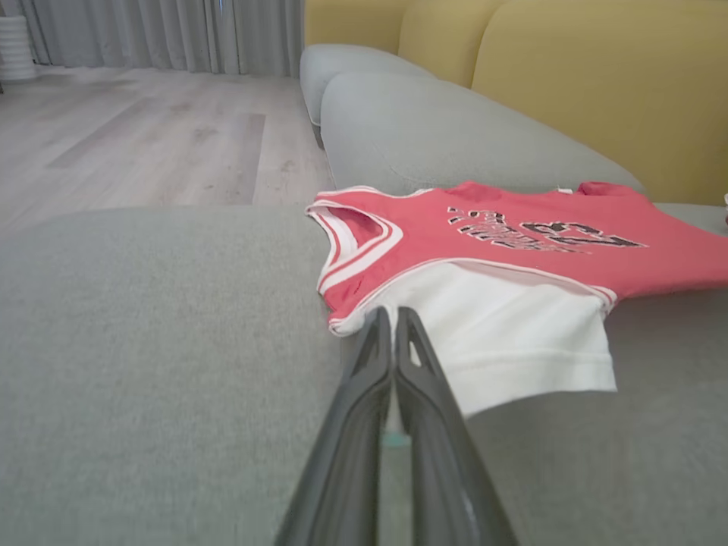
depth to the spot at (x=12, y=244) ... 32.2 centimetres
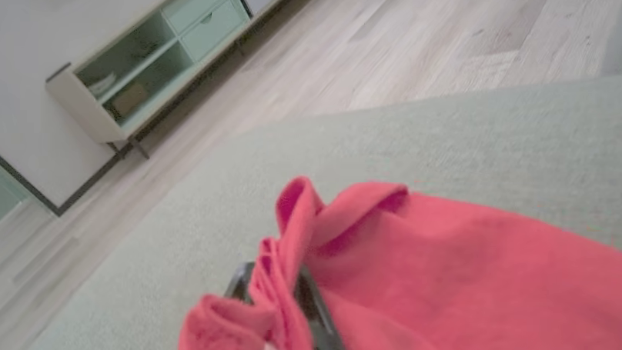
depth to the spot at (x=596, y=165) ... 20.9 centimetres
